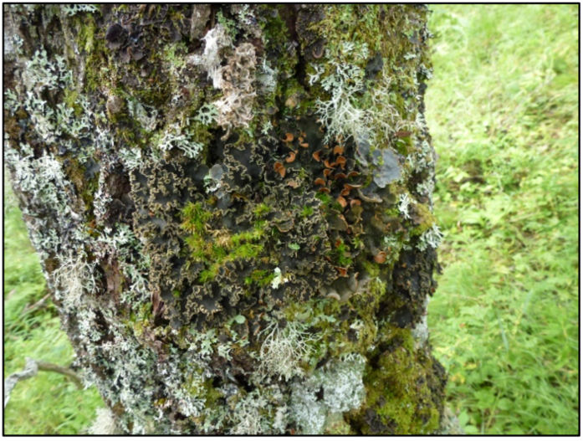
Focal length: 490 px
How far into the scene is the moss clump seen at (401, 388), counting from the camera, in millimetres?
415 mm
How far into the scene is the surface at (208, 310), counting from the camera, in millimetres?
332 mm
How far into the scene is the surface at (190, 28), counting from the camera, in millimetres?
306 mm
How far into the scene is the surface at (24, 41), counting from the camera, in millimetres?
328 mm
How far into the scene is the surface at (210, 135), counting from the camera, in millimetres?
324 mm
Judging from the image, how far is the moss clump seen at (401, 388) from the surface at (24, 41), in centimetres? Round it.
39 cm
